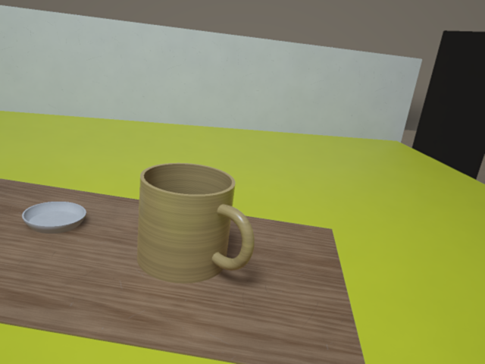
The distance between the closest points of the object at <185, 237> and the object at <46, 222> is 7.2 centimeters.
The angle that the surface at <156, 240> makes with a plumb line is 0 deg.
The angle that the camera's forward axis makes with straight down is 70 deg.
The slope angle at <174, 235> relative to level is 90 deg.
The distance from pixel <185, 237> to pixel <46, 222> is 17.1 centimeters.
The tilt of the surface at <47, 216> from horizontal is 1 deg.
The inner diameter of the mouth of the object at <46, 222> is 5.6 centimeters.
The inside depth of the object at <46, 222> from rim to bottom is 0.9 centimeters.
